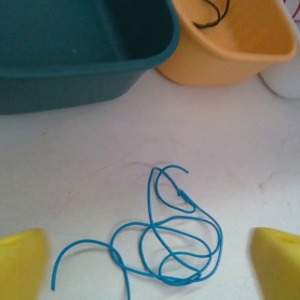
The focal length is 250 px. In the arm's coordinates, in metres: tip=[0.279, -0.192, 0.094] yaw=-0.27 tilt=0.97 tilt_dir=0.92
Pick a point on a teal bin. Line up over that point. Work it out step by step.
Teal bin: pixel (56, 87)
Spot straight below the gripper: (90, 249)
Offset right in the picture ≈ -0.040 m
Offset up in the picture ≈ 0.080 m
Picture right, in the arm's axes = (cos(yaw), sin(yaw)) = (cos(-0.27), sin(-0.27)) = (0.964, -0.267)
Picture up, in the arm's axes = (-sin(yaw), cos(yaw)) = (0.267, 0.964)
Move = offset right × picture right + offset up × picture up = -0.040 × (0.964, -0.267) + 0.080 × (0.267, 0.964) = (-0.017, 0.088) m
Target = tip + move = (0.279, -0.192) + (-0.017, 0.088) = (0.262, -0.104) m
Length of the move = √((-0.017)² + 0.088²) = 0.090 m
Already lined up (within 0.02 m)? 0.090 ≥ 0.02, so no
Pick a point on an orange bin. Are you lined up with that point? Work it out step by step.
Orange bin: pixel (225, 62)
Spot straight below the gripper: (90, 249)
Offset right in the picture ≈ 0.083 m
Offset up in the picture ≈ 0.140 m
Picture right, in the arm's axes = (cos(yaw), sin(yaw)) = (cos(-0.27), sin(-0.27)) = (0.964, -0.267)
Picture up, in the arm's axes = (-sin(yaw), cos(yaw)) = (0.267, 0.964)
Move = offset right × picture right + offset up × picture up = 0.083 × (0.964, -0.267) + 0.140 × (0.267, 0.964) = (0.117, 0.113) m
Target = tip + move = (0.279, -0.192) + (0.117, 0.113) = (0.396, -0.079) m
Length of the move = √(0.117² + 0.113²) = 0.163 m
Lined up (within 0.02 m)? 0.163 ≥ 0.02, so no
